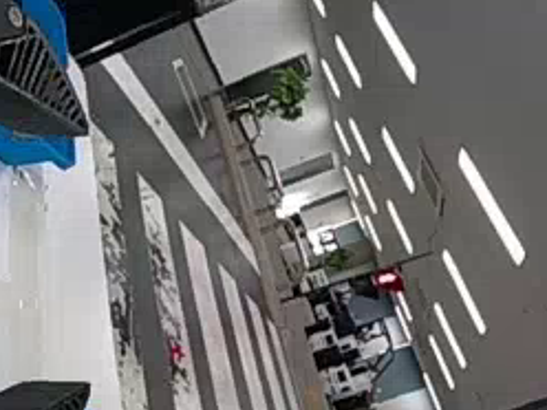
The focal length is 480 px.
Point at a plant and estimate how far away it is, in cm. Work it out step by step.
Position in the image: (287, 93)
Edges: (279, 115), (291, 68)
Size in the image = sqrt((291 - 279)^2 + (115 - 68)^2) = 49 px
Real size: about 86.1 cm
Depth = focal length * real size / size in the image = 480 * 86.1 / 49 = 843.4 cm
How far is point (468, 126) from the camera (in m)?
4.44
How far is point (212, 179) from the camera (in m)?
6.29
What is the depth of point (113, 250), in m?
2.62
